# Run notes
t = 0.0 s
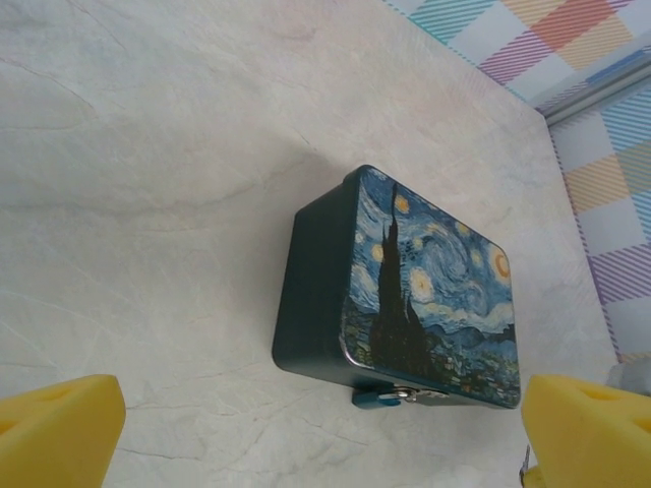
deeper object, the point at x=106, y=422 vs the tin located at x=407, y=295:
The tin located at x=407, y=295.
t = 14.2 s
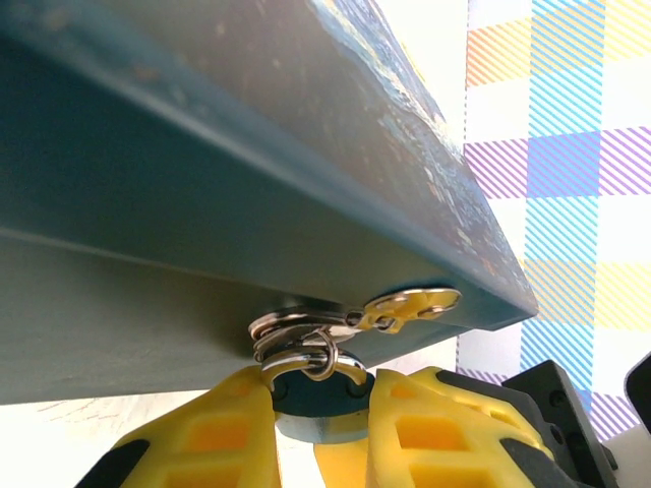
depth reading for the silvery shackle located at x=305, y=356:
8 cm.
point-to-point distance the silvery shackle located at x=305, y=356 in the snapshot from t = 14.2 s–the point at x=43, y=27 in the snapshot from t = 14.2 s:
7 cm.
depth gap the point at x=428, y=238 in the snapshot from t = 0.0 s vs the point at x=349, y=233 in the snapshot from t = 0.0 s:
4 cm.
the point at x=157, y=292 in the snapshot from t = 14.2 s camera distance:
7 cm.
